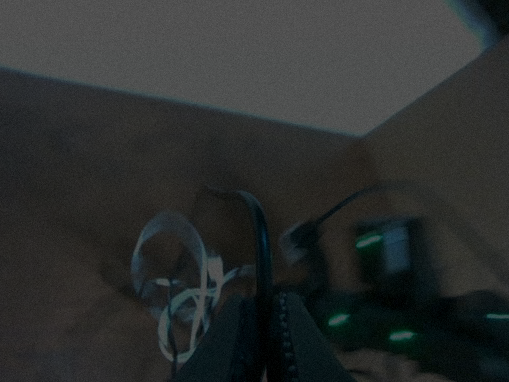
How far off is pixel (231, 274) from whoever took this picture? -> approx. 51.1 cm
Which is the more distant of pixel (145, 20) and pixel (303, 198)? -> pixel (303, 198)
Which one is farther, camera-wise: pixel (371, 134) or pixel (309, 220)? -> pixel (371, 134)
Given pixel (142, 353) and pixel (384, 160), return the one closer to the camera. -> pixel (142, 353)
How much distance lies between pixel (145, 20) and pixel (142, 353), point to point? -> approx. 40.1 cm
